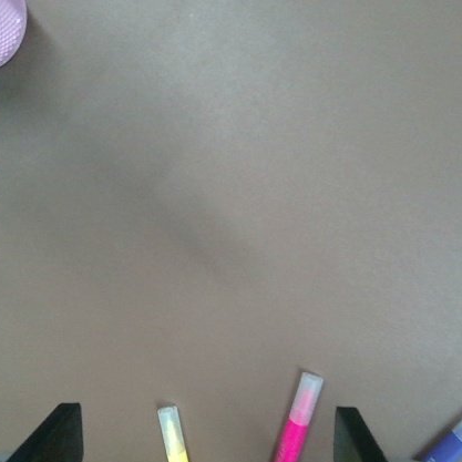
* **lateral move to align with the yellow marker @ [170, 420]:** Left: 4.1 centimetres
* **the pink marker @ [310, 382] left-right offset:** Right: 6.4 centimetres
* **tool tip to the yellow marker @ [170, 420] along axis:** 16.2 centimetres
* **fingertips to the pink marker @ [310, 382] along approach axis:** 14.3 centimetres
